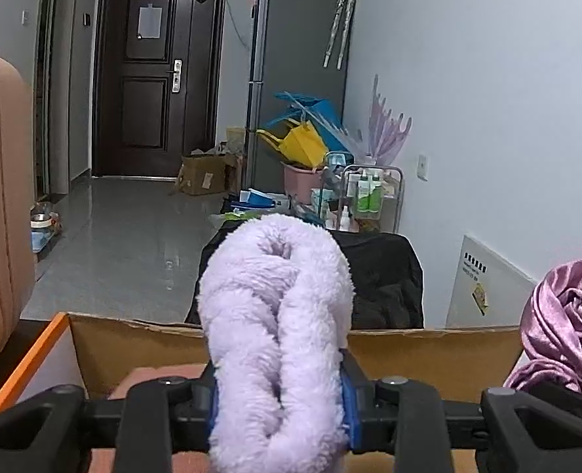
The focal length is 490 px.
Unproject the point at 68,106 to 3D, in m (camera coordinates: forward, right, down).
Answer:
(3.424, -1.716, -1.007)

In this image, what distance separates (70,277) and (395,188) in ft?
5.310

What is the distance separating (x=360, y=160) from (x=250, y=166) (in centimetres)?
87.0

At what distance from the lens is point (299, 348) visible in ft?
0.403

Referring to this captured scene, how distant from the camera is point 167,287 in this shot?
7.654 ft

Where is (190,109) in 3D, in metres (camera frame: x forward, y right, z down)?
(4.353, -0.924, -1.168)

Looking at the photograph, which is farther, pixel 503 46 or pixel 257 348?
pixel 503 46

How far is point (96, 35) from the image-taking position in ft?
12.999

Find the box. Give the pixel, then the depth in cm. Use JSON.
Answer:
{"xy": [426, 357], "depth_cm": 31.4}

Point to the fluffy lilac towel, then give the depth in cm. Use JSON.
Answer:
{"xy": [274, 357], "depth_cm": 12.1}

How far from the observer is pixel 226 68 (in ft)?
14.044

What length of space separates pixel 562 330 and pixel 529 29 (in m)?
1.158

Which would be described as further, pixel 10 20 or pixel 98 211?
pixel 98 211

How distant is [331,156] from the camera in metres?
2.178

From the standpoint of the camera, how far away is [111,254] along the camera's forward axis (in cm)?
262.8

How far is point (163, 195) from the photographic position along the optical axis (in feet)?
12.966

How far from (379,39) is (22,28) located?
81.52 inches

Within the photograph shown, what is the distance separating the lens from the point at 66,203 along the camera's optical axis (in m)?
3.493

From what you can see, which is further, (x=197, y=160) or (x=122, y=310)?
(x=197, y=160)
